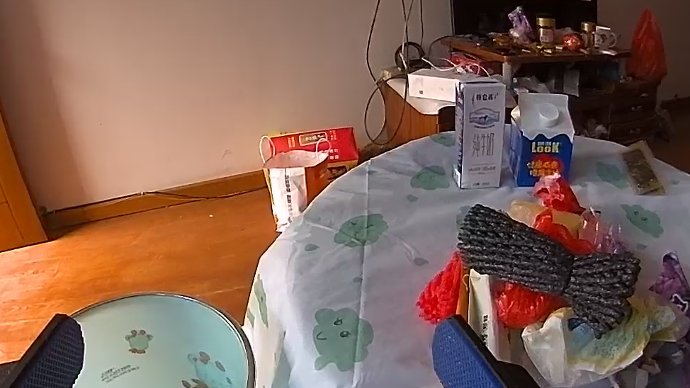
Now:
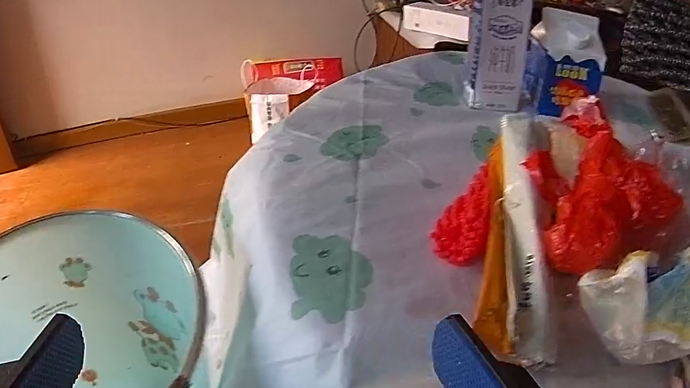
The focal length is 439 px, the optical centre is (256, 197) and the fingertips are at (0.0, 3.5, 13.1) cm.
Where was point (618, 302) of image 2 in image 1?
[548, 346]
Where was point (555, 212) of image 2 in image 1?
[506, 282]
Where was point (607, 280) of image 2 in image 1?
[537, 331]
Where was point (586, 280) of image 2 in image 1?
[526, 332]
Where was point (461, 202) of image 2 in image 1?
[439, 278]
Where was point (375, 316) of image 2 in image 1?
[374, 365]
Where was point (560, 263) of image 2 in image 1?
[506, 321]
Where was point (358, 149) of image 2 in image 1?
[363, 237]
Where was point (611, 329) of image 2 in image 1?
[544, 365]
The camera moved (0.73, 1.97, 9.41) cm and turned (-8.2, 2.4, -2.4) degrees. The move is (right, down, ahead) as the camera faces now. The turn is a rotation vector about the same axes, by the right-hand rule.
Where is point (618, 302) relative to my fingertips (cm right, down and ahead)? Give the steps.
Match in image 1: (548, 346)
Lens distortion: too large to triangulate
Estimated depth ≈ 13.4 cm
Right of the camera ≈ 15.3 cm
Down from the camera ≈ 4.4 cm
Offset = (right, down, depth) - fingertips = (15.3, 4.4, 13.4) - (0.0, 3.5, 13.1) = (15.3, 0.9, 0.3) cm
Is that point where the fingertips would close? no
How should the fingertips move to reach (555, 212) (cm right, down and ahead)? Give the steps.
Match in image 1: (506, 282)
Lens distortion: too large to triangulate
Estimated depth ≈ 19.4 cm
Right of the camera ≈ 15.9 cm
Down from the camera ≈ 0.8 cm
Offset = (right, down, depth) - fingertips = (15.9, 0.8, 19.4) - (0.0, 3.5, 13.1) = (15.9, -2.7, 6.3) cm
Is that point where the fingertips would close? no
